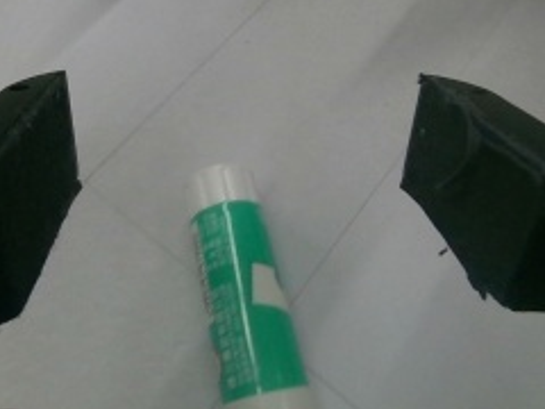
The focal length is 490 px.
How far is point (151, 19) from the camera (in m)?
0.240
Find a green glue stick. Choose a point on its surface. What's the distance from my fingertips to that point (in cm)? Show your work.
Where the fingertips would meet: at (230, 130), depth ≈ 10.8 cm
Green glue stick: at (264, 385), depth ≈ 13.0 cm
Ahead = object depth - fingertip depth = 13.0 - 10.8 = 2.2 cm
Right of the fingertips ≈ 1.0 cm
Down from the fingertips ≈ 6.6 cm
Straight-line distance = √(ahead² + right² + down²) = √(2.2² + 1.0² + 6.6²) = 7.0 cm
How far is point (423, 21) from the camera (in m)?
0.215
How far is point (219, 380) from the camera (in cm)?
15.3
